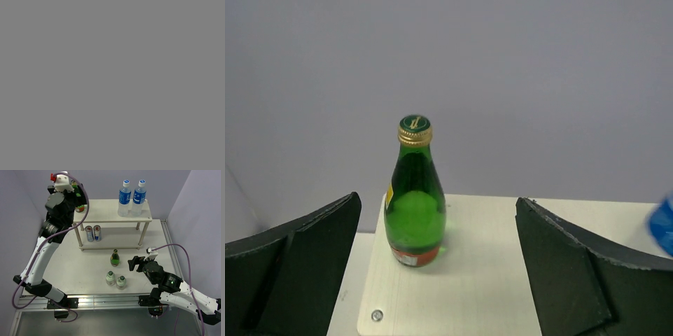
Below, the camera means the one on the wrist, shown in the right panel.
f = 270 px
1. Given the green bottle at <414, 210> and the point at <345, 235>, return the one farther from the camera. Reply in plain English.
Comparing the green bottle at <414, 210> with the point at <345, 235>, the object at greater depth is the green bottle at <414, 210>.
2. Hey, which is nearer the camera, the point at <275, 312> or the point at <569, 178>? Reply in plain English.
Of the point at <275, 312> and the point at <569, 178>, nearest the camera position is the point at <275, 312>.
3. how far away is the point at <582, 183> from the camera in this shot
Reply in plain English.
The point at <582, 183> is at a depth of 25.7 inches.
